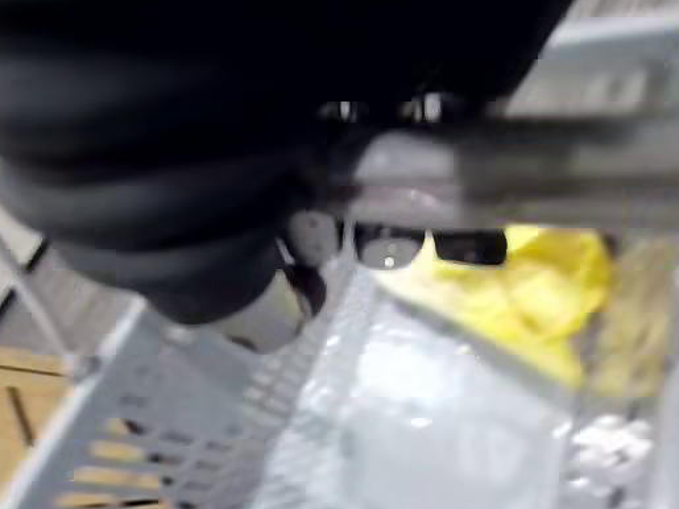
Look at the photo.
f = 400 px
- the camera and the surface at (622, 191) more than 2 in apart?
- Yes
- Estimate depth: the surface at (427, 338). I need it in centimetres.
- Looks like 32.5 cm.
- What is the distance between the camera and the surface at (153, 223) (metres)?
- It's about 0.059 m away.
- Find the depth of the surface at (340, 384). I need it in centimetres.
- It's roughly 33.3 cm from the lens.
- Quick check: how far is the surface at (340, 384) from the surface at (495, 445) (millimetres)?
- It's about 121 mm.
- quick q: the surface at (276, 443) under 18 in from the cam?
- Yes
